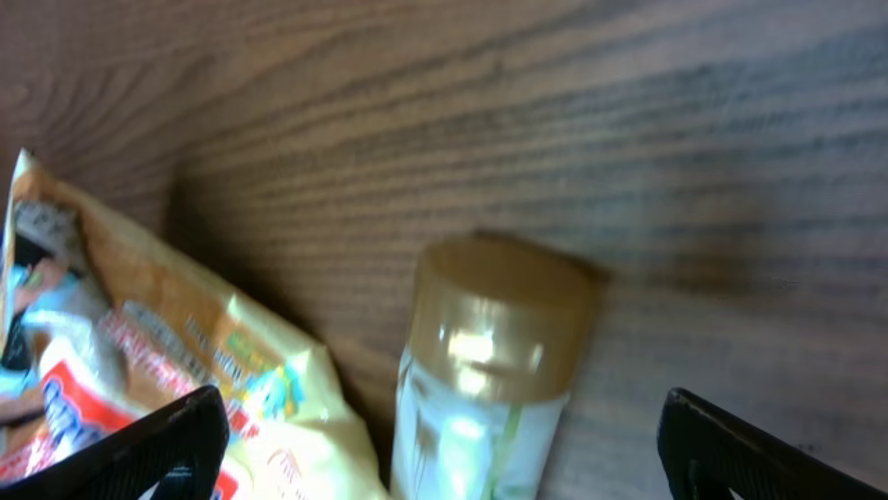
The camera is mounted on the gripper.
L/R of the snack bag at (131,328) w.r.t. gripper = Left
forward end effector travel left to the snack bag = 1.9 inches
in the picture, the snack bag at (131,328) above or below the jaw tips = Above
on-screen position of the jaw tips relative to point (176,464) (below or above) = Above
